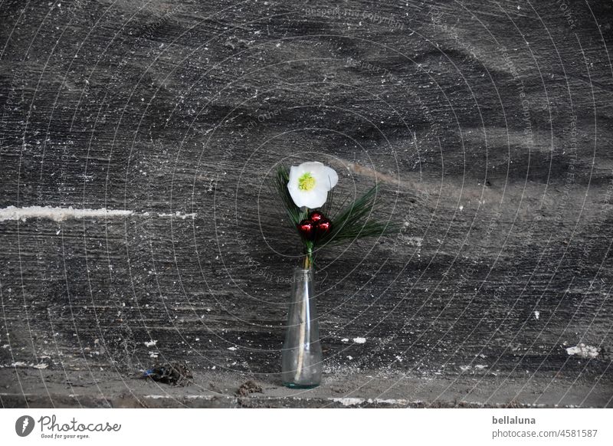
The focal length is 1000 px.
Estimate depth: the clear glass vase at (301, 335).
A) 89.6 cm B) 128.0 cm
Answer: B
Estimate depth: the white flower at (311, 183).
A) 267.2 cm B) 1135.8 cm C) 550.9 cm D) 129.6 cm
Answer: D
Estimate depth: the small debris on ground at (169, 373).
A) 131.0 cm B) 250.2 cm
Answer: A
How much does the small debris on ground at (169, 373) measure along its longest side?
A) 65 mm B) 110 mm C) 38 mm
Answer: A
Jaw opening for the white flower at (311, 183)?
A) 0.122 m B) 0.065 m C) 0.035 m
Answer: B
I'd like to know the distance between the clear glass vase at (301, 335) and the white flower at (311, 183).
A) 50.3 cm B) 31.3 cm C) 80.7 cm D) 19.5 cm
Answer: D
